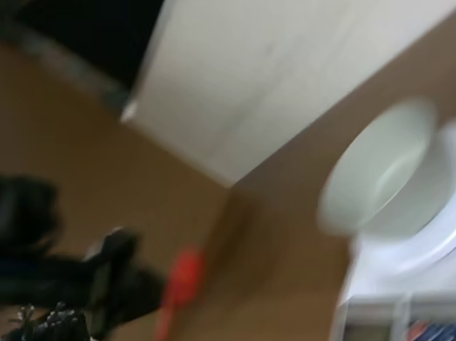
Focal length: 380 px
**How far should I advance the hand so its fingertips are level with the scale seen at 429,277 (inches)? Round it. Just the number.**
6

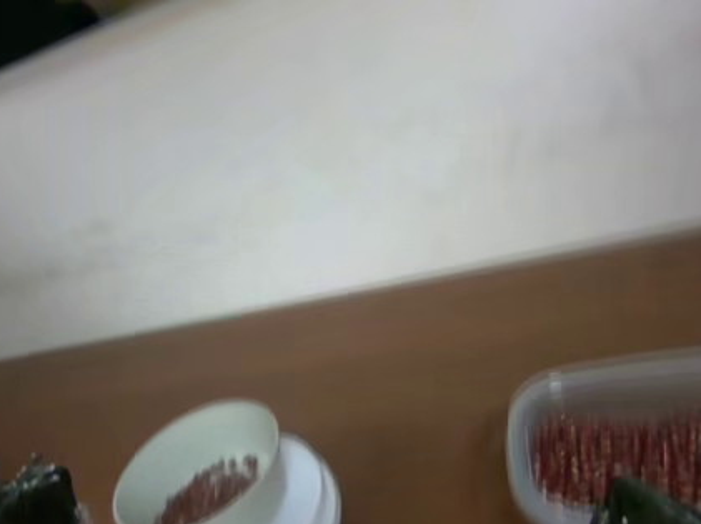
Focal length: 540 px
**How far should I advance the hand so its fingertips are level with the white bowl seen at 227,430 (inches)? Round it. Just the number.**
11

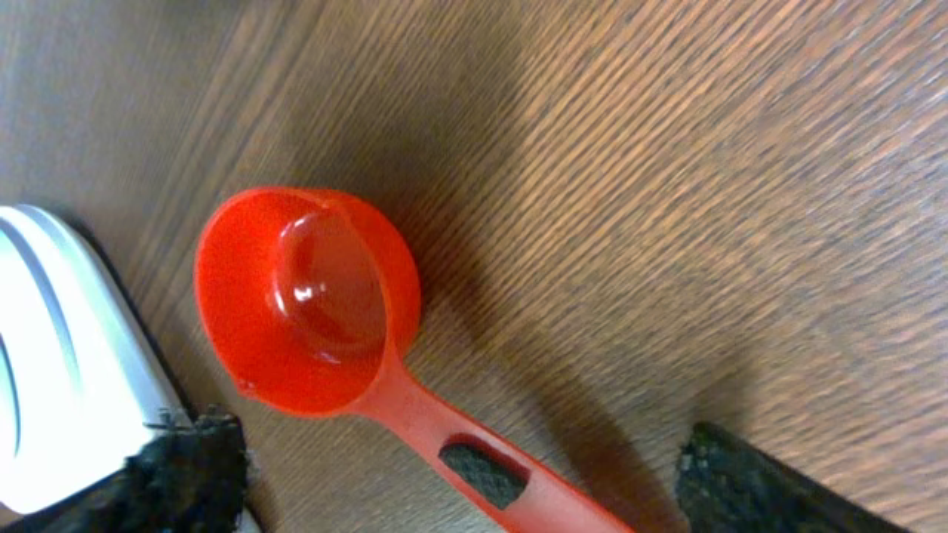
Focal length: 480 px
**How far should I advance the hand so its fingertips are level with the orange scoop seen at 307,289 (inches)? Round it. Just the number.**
2

